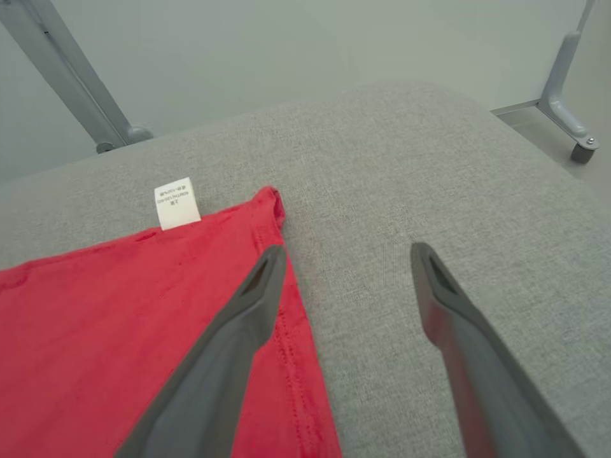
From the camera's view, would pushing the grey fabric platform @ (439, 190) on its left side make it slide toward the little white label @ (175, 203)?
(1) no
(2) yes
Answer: 1
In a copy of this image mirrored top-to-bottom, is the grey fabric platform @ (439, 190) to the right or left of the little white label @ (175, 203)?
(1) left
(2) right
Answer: 2
